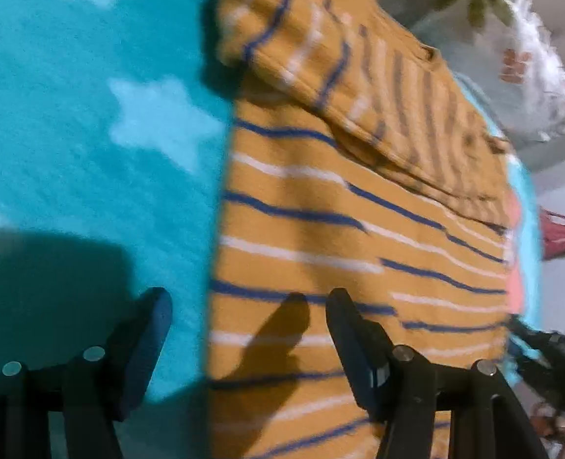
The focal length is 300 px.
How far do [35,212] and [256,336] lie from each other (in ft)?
0.363

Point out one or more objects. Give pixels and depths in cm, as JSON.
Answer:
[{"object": "mustard-yellow striped garment", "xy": [329, 228], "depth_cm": 14.1}, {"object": "turquoise star-patterned blanket", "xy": [34, 105], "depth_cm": 9.7}]

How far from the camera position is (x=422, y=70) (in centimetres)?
24.3

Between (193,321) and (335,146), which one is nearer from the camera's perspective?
(193,321)

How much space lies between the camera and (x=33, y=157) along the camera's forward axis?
0.314 feet

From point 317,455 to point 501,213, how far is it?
1.183ft

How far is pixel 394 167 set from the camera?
0.655 ft

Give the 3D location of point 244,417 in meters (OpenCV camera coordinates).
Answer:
(-0.015, 0.084, 0.115)

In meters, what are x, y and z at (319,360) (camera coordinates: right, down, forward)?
(0.019, 0.065, 0.141)

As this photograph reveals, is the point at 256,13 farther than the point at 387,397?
Yes

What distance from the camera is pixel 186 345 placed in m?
0.119

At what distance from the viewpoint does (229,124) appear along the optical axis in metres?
0.152

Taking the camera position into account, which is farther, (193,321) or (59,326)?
(193,321)

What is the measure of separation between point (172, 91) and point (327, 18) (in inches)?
4.32

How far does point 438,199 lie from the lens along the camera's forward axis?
0.235m

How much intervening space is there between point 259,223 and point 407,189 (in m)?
0.135

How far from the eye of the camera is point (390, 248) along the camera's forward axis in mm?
193

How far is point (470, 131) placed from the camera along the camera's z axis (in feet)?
0.893
